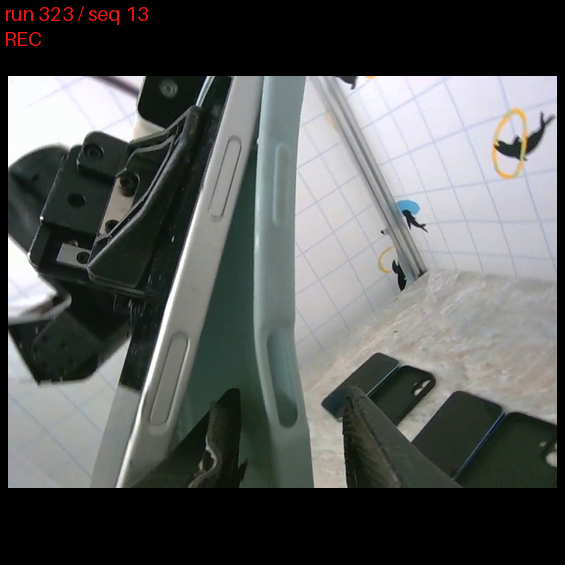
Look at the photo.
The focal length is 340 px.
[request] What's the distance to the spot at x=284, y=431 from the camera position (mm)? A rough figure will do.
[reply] 80
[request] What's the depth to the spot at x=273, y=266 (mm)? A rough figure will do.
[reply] 80
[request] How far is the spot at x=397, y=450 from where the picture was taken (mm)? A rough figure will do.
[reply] 60
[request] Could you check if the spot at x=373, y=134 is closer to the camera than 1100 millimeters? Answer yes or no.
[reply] yes
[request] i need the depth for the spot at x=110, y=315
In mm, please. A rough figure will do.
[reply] 242
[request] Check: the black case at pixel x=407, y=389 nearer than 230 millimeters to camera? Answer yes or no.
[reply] no
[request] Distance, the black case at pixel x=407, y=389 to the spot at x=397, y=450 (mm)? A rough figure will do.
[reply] 502
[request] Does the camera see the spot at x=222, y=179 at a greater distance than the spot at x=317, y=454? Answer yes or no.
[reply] no
